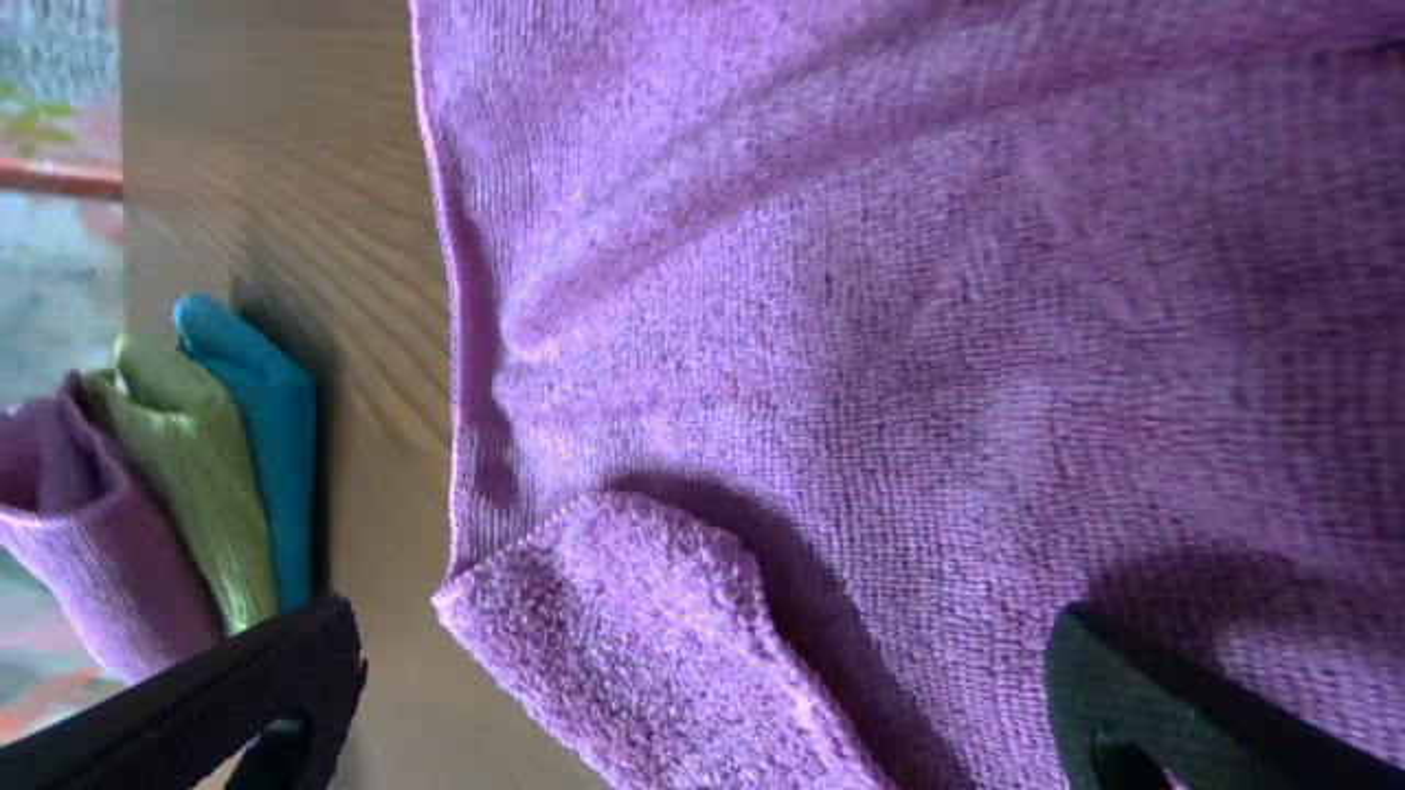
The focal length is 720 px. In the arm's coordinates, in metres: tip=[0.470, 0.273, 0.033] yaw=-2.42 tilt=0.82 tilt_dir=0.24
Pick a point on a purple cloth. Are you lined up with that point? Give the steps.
Purple cloth: at (929, 271)
Spot straight below the gripper: (852, 580)
Gap right in the picture ≈ 0.012 m
Gap up in the picture ≈ 0.052 m
Picture right, in the arm's axes = (cos(yaw), sin(yaw)) = (cos(-2.42), sin(-2.42)) = (-0.751, -0.661)
Picture up, in the arm's axes = (-sin(yaw), cos(yaw)) = (0.661, -0.751)
Move = gap right × picture right + gap up × picture up = 0.012 × (-0.751, -0.661) + 0.052 × (0.661, -0.751) = (0.025, -0.047) m
Target = tip + move = (0.470, 0.273) + (0.025, -0.047) = (0.495, 0.226) m
Length of the move = √(0.025² + (-0.047)²) = 0.053 m
Lined up (within 0.02 m)? 0.053 ≥ 0.02, so no
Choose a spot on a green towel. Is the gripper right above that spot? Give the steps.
Green towel: at (172, 418)
Spot straight below the gripper: (852, 580)
Gap right in the picture ≈ -0.269 m
Gap up in the picture ≈ 0.009 m
Picture right, in the arm's axes = (cos(yaw), sin(yaw)) = (cos(-2.42), sin(-2.42)) = (-0.751, -0.661)
Picture up, in the arm's axes = (-sin(yaw), cos(yaw)) = (0.661, -0.751)
Move = gap right × picture right + gap up × picture up = -0.269 × (-0.751, -0.661) + 0.009 × (0.661, -0.751) = (0.208, 0.171) m
Target = tip + move = (0.470, 0.273) + (0.208, 0.171) = (0.678, 0.444) m
Length of the move = √(0.208² + 0.171²) = 0.269 m
Lined up (within 0.02 m)? 0.269 ≥ 0.02, so no
